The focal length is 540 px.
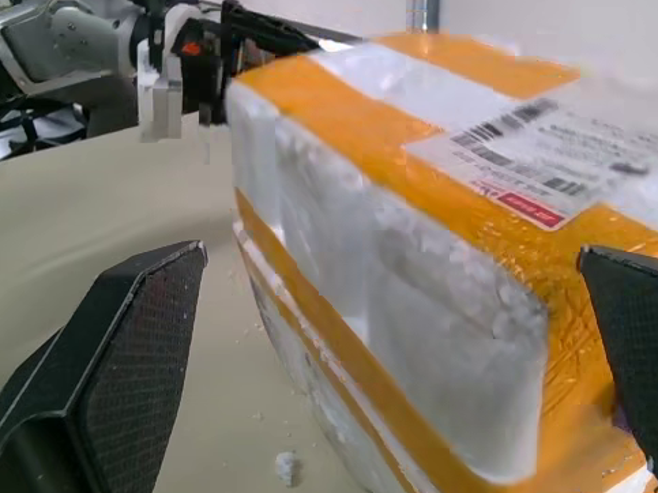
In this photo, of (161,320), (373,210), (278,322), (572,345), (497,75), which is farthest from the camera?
(278,322)

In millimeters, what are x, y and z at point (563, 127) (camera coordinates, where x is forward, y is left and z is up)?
(165, -72, 36)

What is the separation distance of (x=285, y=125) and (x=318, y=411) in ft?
0.619

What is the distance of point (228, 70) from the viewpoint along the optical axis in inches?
14.17

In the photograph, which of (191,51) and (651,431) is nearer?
(651,431)

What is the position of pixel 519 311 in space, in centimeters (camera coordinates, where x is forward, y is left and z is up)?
(11.4, -4.0, -1.3)

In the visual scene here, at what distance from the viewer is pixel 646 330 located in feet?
0.274

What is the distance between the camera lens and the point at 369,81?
0.229m

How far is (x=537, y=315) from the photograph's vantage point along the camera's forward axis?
4.41 inches

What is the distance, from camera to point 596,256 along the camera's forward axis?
0.098m

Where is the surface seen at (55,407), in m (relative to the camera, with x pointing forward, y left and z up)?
(0.056, 0.029, -0.017)

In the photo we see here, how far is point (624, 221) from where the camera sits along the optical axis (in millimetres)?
129

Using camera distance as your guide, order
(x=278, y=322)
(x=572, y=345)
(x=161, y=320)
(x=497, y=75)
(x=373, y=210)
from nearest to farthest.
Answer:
(x=161, y=320) < (x=572, y=345) < (x=373, y=210) < (x=497, y=75) < (x=278, y=322)

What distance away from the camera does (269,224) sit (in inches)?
10.45

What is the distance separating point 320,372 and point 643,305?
0.213 metres

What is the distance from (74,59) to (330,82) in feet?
0.779

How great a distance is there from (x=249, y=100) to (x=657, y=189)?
0.169 m

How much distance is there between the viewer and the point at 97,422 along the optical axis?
6.1 cm

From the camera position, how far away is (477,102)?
0.633 ft

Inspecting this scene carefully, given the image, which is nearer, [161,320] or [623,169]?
[161,320]

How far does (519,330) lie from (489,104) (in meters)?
0.102

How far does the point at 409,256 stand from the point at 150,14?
299 mm
